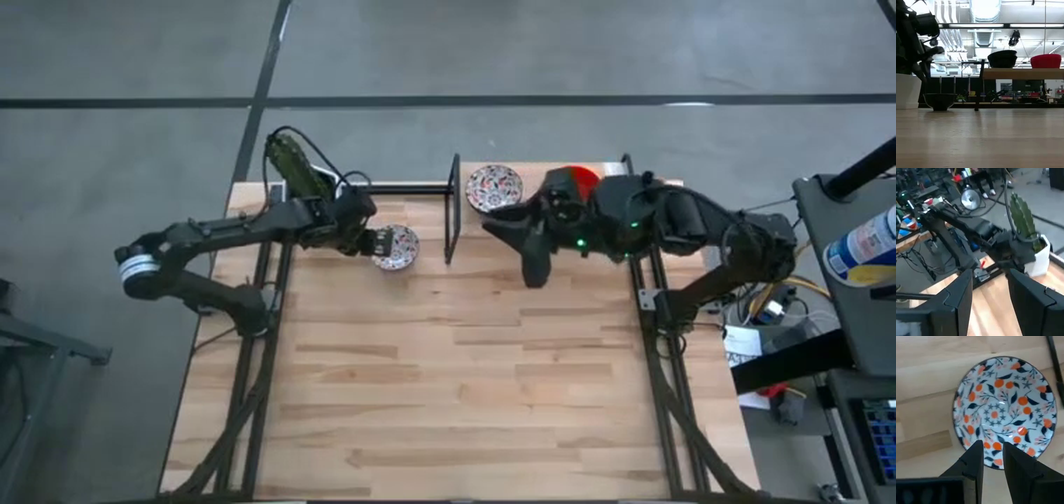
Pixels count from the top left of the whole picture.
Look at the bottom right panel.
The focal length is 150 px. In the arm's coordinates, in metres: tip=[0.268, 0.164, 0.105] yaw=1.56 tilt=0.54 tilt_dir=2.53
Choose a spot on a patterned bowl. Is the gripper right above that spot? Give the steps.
Patterned bowl: at (1005, 410)
Where the gripper would land: (964, 441)
Offset right in the image: about 0.057 m
Offset up in the image: about 0.044 m
Image right, in the arm's axes = (cos(yaw), sin(yaw)) = (cos(1.56), sin(1.56)) = (0.011, 1.000)
Image up, in the arm's axes = (-sin(yaw), cos(yaw)) = (-1.000, 0.011)
Move = offset right * image right + offset up * image up = 0.057 * (0.011, 1.000) + 0.044 * (-1.000, 0.011) = (-0.043, 0.057) m
New position = tip + move = (0.268, 0.164) + (-0.043, 0.057) = (0.225, 0.221) m
Distance to move = sqrt((-0.043)^2 + 0.057^2) = 0.071 m
Lined up (within 0.02 m)? 0.071 >= 0.02, so no
